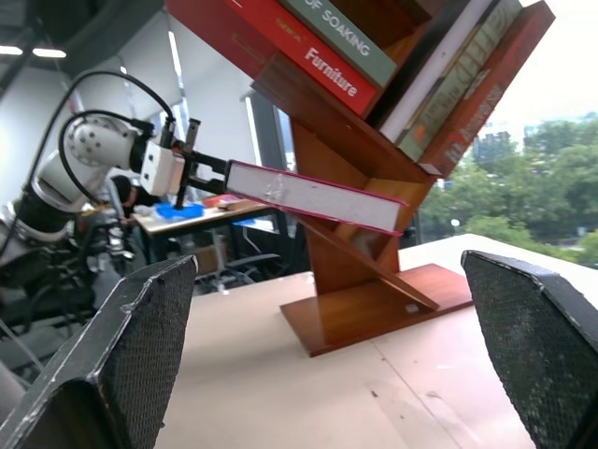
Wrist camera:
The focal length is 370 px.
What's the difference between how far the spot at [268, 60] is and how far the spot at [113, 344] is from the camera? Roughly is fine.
Roughly 335 millimeters.
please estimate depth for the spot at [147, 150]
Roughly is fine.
Roughly 385 millimeters.
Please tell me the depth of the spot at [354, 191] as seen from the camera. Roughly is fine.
Roughly 390 millimeters.
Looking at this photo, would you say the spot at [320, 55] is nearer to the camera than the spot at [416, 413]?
No.
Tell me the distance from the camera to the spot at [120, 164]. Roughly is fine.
Roughly 421 millimeters.
